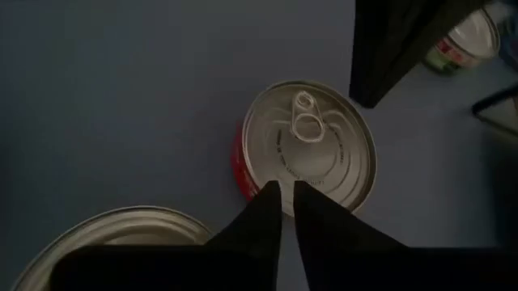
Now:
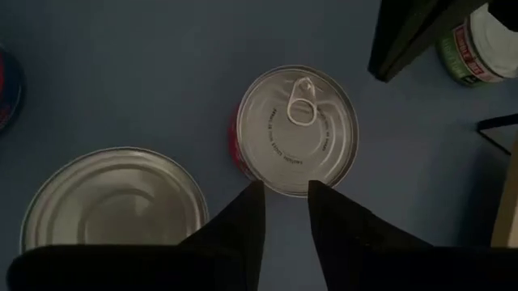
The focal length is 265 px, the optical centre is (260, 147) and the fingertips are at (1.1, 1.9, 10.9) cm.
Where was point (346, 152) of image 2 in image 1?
[365, 161]
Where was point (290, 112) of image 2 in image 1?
[296, 131]
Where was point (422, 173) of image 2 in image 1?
[441, 168]
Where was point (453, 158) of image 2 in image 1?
[464, 146]
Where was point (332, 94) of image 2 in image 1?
[334, 103]
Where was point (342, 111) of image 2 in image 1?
[349, 119]
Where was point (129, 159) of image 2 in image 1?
[124, 223]
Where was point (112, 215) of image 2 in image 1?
out of view
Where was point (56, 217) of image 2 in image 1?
out of view
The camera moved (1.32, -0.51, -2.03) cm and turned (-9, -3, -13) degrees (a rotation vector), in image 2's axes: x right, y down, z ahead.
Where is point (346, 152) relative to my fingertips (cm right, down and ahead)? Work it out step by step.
In image 1: (365, 161)
Lens distortion: small
With the camera's turn undone = (365, 161) rotated by (9, 3, 13) degrees = (380, 145)
Shift in x = 380 − 346 = 34 px
Pixels from centre = 380 − 260 = 120 px
Depth = (focal length × move right − pixels from centre × move ahead) ÷ shift = (265 × 1.32 − 120 × (-2.03)) ÷ 34 = (349.8 − (-243.6)) ÷ 34 = 593.4 ÷ 34 = 17.5 cm
Right of the camera = (x − centre x) × depth ÷ focal length = (346 − 260) × 17.5 ÷ 265 = 5.7 cm
Down from the camera = (y − centre y) × depth ÷ focal length = (152 − 147) × 17.5 ÷ 265 = 0.3 cm
From the fingertips = (right, down, depth) − fingertips = (5.7, 0.3, 17.5) − (1.1, 1.9, 10.9) = (4.6, -1.6, 6.6) cm
Would closing now pinch that exact spot? no
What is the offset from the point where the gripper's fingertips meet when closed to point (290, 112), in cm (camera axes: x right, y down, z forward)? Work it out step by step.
In image 1: (296, 131)
Lens distortion: small
With the camera's turn undone = (296, 131) rotated by (9, 3, 13) degrees = (319, 99)
Shift in x = 319 − 290 = 29 px
Pixels from centre = 319 − 260 = 59 px
Depth = (focal length × move right − pixels from centre × move ahead) ÷ shift = (265 × 1.32 − 59 × (-2.03)) ÷ 29 = (349.8 − (-119.77)) ÷ 29 = 469.57 ÷ 29 = 16.2 cm
Right of the camera = (x − centre x) × depth ÷ focal length = (290 − 260) × 16.2 ÷ 265 = 1.8 cm
Down from the camera = (y − centre y) × depth ÷ focal length = (112 − 147) × 16.2 ÷ 265 = -2.1 cm
From the fingertips = (right, down, depth) − fingertips = (1.8, -2.1, 16.2) − (1.1, 1.9, 10.9) = (0.7, -4.0, 5.3) cm
Would closing now pinch that exact spot? no
